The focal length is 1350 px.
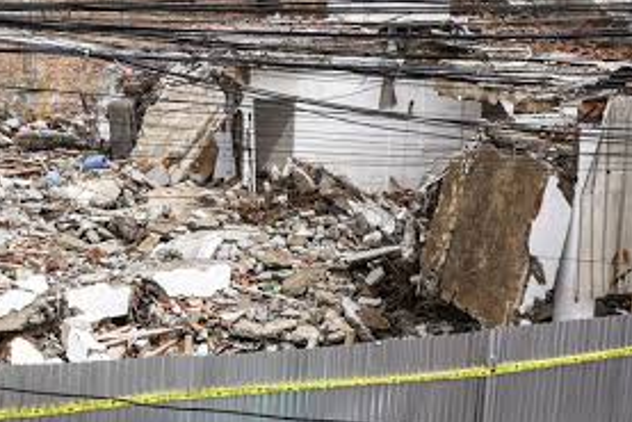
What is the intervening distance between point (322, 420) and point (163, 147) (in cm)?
1220

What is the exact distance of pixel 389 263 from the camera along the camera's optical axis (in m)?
15.0

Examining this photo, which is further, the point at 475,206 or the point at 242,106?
the point at 242,106

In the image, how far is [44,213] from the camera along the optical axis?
17872 millimetres

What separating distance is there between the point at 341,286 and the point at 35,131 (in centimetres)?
1103

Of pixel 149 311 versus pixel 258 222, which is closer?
pixel 149 311

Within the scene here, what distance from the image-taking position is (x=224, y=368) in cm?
932

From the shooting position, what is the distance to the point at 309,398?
31.6ft

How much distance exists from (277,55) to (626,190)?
26.0 feet

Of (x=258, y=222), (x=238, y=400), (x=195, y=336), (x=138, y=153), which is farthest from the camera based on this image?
(x=138, y=153)

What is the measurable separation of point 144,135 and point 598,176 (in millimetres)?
10456

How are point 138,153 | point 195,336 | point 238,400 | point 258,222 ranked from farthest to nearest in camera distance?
point 138,153, point 258,222, point 195,336, point 238,400

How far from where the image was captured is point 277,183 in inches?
737

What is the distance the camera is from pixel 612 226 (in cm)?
1280

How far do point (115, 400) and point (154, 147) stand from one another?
41.6 ft

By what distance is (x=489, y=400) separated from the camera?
10.3m

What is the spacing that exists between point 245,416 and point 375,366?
3.42 ft

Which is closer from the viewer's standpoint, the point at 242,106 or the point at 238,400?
the point at 238,400

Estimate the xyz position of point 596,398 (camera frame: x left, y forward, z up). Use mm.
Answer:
(-2151, 10893, -1447)

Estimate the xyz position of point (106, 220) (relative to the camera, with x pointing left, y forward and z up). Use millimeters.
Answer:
(2689, 17210, -120)

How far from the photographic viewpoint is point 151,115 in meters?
21.7

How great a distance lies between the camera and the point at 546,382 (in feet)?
34.7

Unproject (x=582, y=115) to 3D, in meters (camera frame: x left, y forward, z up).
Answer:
(-2.48, 13.10, 0.90)
